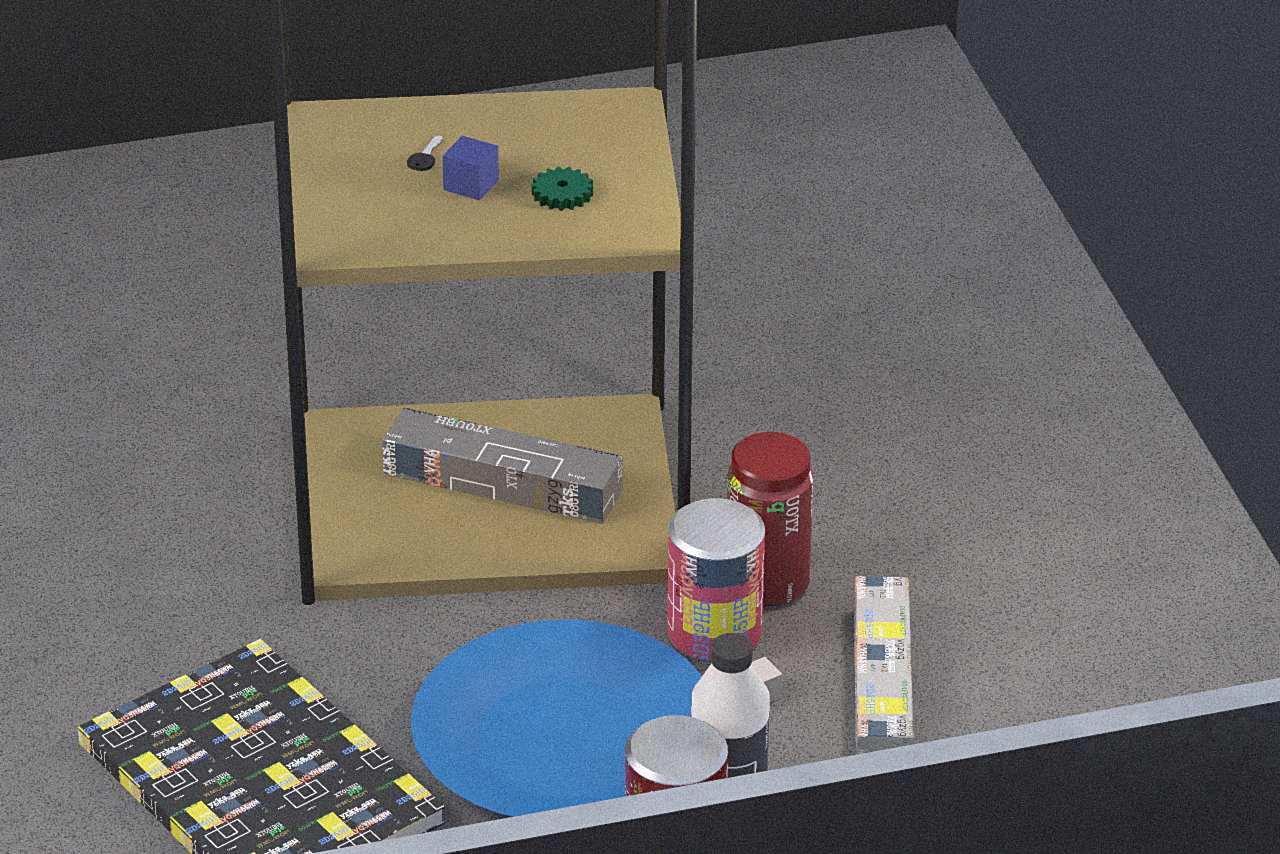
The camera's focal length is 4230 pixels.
Q1. Looking at this photo, what's the depth of the book at pixel <256, 763>?
A1. 3.16m.

Q2. Report the depth value at the can at pixel <714, 575>.
A2. 3.22m.

Q3. Between the point at <361, 92> and the point at <346, 770>, which is nearer the lens?
A3. The point at <346, 770>.

Q4. Would the point at <433, 85> be farther from the viewpoint than the gear at pixel <562, 188>?
A4. Yes.

